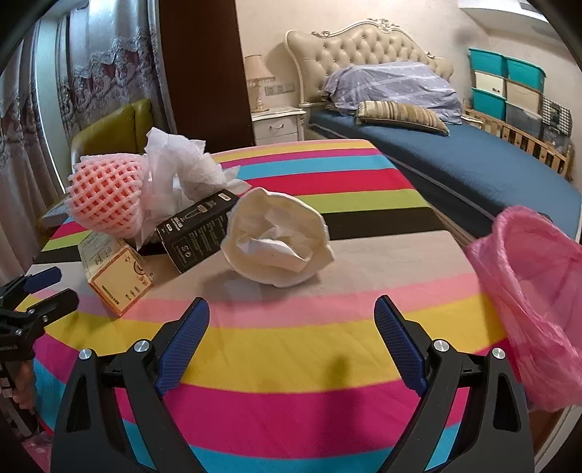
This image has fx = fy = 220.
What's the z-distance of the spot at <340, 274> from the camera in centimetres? Roughly 17.4 centimetres.
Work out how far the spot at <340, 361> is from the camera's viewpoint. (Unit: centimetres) Roughly 12.0 centimetres.
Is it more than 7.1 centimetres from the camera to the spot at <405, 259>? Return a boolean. True
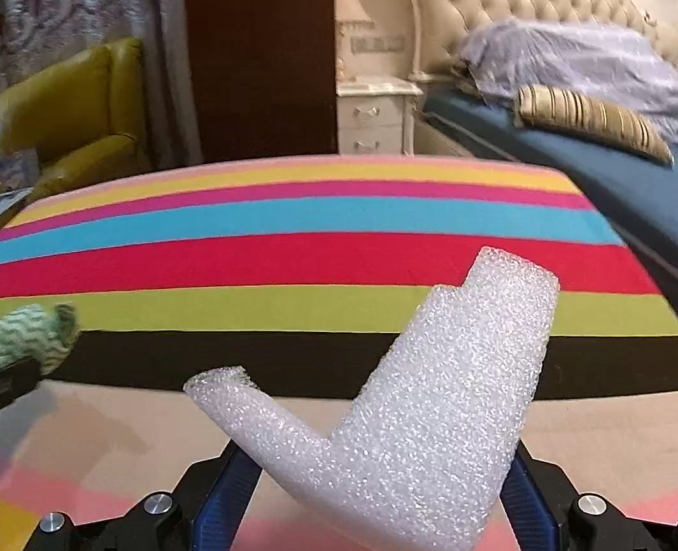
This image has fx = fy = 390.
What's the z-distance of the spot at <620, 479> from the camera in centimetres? Roughly 11.9 centimetres.
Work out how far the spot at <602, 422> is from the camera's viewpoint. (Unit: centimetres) Roughly 14.4 centimetres.
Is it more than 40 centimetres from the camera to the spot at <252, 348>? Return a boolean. False
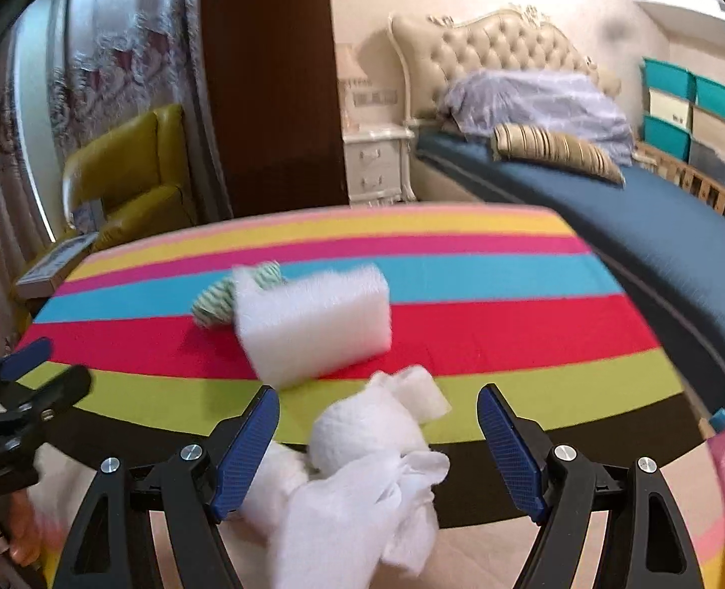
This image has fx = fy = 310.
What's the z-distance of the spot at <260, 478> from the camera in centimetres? Roughly 9.8 centimetres.
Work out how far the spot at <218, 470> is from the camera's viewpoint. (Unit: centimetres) Roughly 6.7 centimetres.
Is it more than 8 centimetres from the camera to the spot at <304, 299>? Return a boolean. True
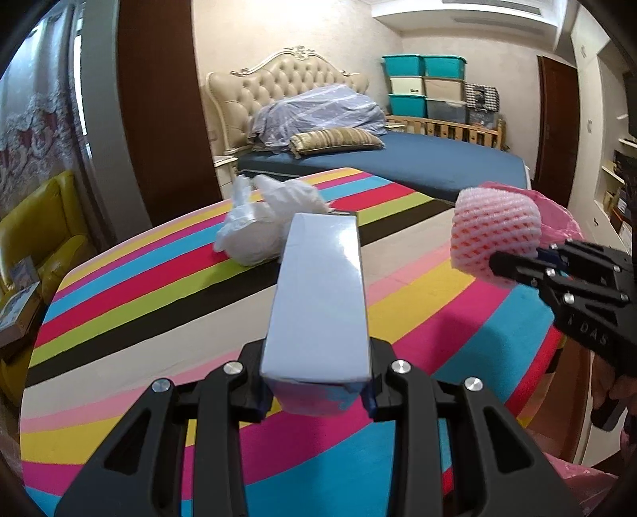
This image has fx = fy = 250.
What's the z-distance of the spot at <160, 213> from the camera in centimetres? Roughly 66.0 centimetres.
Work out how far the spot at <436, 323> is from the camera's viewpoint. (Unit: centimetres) Roughly 19.8 centimetres.
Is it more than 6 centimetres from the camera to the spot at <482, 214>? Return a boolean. True
